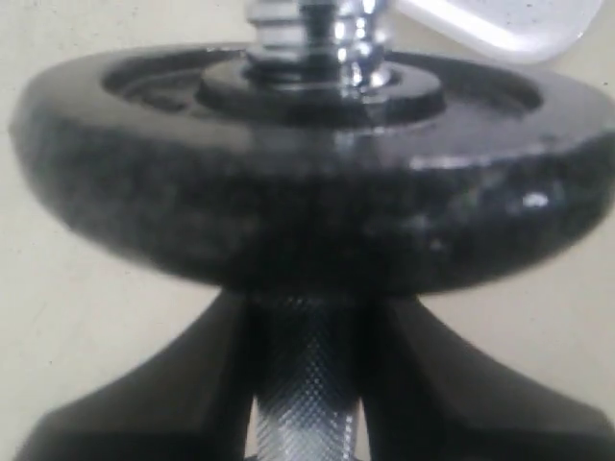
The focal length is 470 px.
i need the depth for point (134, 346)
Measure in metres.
0.265 metres.
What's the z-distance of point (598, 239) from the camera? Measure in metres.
0.229 metres.
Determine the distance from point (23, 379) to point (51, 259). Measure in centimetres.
7.0 centimetres.
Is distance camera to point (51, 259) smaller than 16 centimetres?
No.
